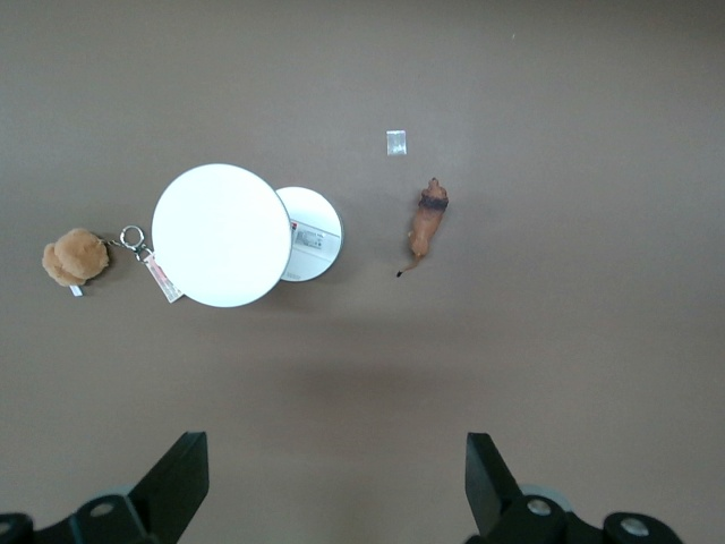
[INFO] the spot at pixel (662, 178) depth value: 55.9 cm.
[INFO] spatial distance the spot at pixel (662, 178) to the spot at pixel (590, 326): 21.1 cm.
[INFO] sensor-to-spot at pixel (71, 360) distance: 60.9 cm.
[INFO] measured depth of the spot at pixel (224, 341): 60.0 cm.
